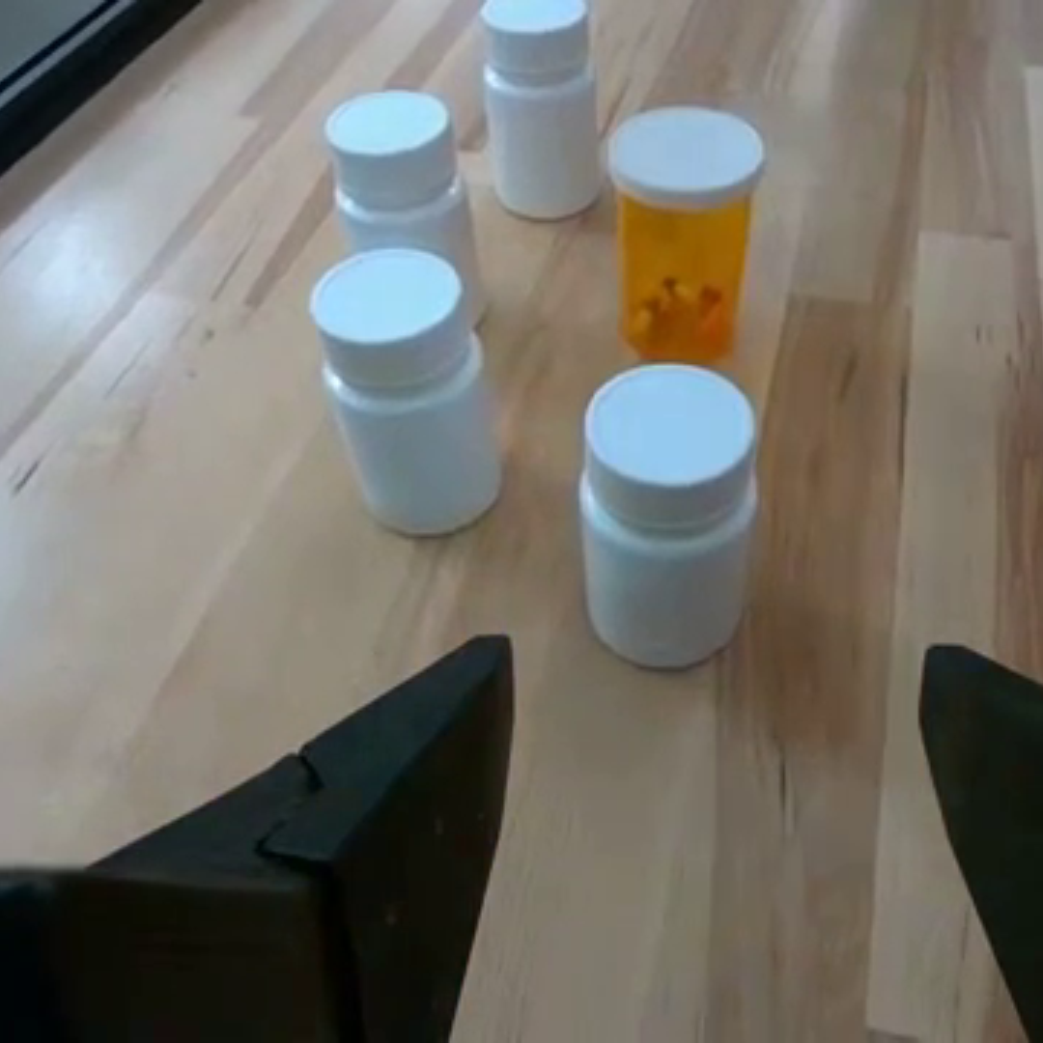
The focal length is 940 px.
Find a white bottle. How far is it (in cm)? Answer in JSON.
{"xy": [670, 424], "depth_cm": 19.4}
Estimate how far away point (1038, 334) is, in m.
0.318
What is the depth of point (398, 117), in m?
0.267
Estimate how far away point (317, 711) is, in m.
0.230
